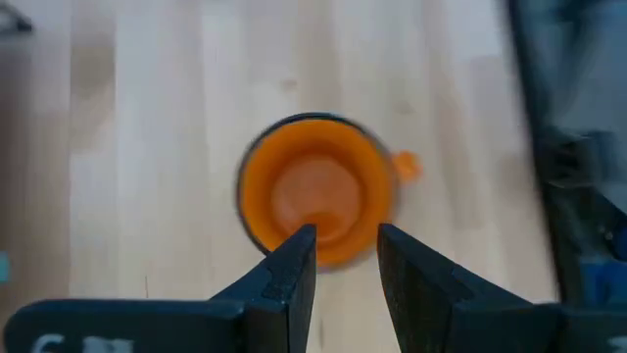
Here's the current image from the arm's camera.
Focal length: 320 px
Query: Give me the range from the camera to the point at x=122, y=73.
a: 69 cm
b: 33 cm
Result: b
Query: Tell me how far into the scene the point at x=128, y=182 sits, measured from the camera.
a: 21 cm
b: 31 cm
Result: b
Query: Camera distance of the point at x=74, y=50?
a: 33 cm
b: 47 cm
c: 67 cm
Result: a
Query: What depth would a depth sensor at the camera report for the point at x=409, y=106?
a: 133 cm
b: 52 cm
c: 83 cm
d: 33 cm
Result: d
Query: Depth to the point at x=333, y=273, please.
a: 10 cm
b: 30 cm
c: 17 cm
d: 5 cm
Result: b
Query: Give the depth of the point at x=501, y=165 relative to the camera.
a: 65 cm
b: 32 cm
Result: b
